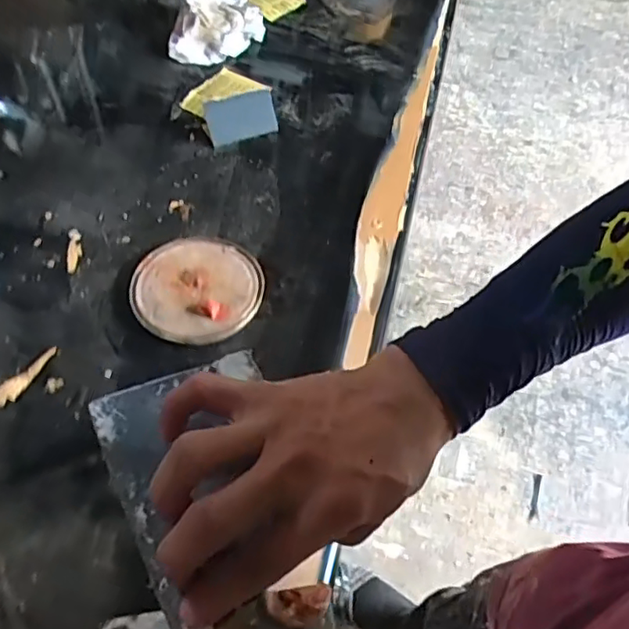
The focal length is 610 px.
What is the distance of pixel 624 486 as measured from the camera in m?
1.362

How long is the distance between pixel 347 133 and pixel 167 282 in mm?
369

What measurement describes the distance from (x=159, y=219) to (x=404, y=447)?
0.586 meters

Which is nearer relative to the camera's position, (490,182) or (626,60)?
(490,182)

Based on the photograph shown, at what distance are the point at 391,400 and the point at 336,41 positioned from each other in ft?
2.843

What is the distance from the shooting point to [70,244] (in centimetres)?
75.8

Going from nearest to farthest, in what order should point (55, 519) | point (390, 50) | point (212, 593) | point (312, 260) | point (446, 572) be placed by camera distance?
point (212, 593) < point (55, 519) < point (312, 260) < point (390, 50) < point (446, 572)

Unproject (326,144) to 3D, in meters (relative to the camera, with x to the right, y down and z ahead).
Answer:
(0.017, -0.247, 0.891)

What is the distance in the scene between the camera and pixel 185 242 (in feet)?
2.481

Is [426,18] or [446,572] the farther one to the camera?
[446,572]

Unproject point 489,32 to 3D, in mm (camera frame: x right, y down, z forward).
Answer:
(660, -1065, 2333)

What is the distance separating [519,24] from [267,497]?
8.216 ft

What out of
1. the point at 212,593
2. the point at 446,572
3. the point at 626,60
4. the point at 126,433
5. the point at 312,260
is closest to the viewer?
the point at 212,593

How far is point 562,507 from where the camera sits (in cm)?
133.2

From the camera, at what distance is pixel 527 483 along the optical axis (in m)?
1.358

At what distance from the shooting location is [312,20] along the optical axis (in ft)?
3.541

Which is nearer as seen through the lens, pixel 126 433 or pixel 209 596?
pixel 209 596

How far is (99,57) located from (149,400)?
784 mm

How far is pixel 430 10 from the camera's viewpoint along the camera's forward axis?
108.7 centimetres

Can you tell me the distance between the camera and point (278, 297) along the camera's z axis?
72.1cm

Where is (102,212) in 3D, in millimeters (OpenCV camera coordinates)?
(-273, -131, 783)

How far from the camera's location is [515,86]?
215.2cm

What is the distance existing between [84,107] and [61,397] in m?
0.443
